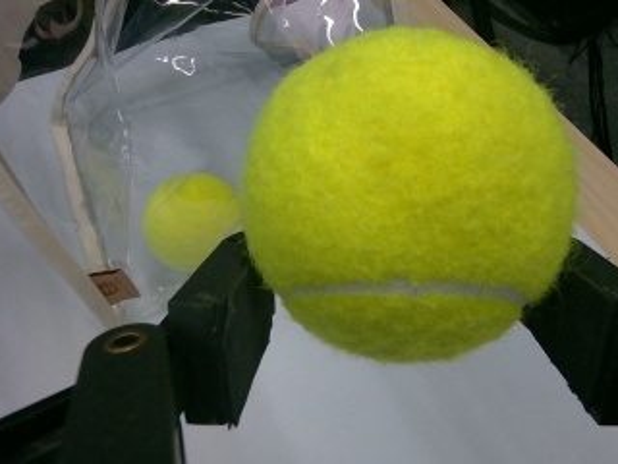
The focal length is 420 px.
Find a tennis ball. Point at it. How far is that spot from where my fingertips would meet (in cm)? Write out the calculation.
Where the fingertips would meet: at (395, 263), depth ≈ 11.2 cm
Tennis ball: at (190, 209), depth ≈ 25.6 cm
Forward = object depth - fingertip depth = 25.6 - 11.2 = 14.4 cm
Right of the fingertips ≈ -11.4 cm
Down from the fingertips ≈ -2.2 cm
Total distance = √(forward² + right² + down²) = √(14.4² + (-11.4)² + (-2.2)²) = 18.5 cm
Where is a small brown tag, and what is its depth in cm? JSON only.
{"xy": [114, 285], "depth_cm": 25.1}
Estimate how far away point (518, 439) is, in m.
0.259
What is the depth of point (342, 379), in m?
0.272
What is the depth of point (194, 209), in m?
0.257
